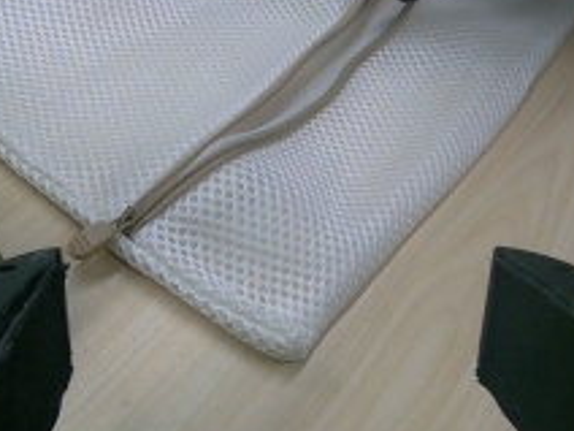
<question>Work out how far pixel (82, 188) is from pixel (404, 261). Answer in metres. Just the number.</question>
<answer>0.124</answer>
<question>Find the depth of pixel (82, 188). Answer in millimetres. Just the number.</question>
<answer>215</answer>
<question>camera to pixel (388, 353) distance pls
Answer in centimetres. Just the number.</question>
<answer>20.2</answer>
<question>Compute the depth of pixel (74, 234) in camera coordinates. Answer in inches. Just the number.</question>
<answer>8.1</answer>
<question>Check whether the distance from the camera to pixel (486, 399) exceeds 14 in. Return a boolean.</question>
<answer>false</answer>
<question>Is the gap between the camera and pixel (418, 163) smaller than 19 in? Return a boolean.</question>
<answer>true</answer>
